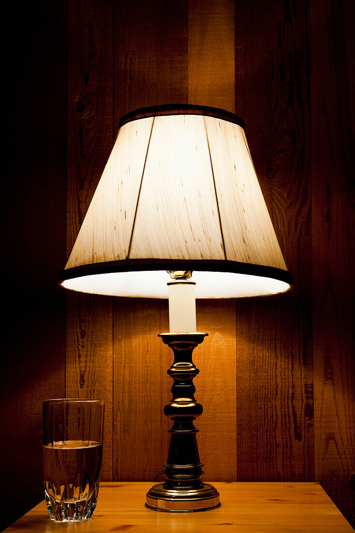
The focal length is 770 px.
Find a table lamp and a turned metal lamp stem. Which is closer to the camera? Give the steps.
Table lamp: at (177, 233), depth ≈ 78.7 cm
Turned metal lamp stem: at (182, 436), depth ≈ 88.9 cm
Compare the depths: 78.7 < 88.9
Closer to the camera: table lamp
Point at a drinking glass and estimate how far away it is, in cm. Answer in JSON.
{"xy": [72, 457], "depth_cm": 83.1}
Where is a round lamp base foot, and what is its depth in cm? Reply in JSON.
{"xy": [183, 498], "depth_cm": 85.7}
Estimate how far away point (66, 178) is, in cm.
109.2
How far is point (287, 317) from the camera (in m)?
1.05
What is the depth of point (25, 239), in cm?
108.5
